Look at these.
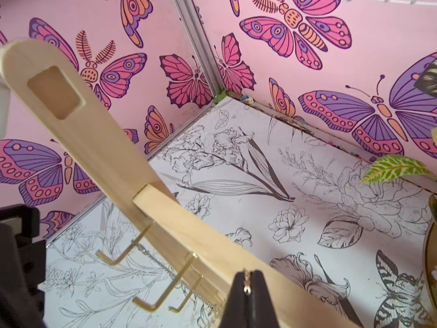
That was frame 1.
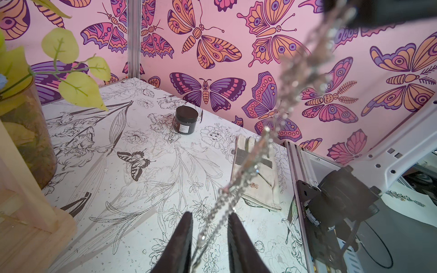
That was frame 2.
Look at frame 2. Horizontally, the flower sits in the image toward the left.
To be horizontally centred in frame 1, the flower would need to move left.
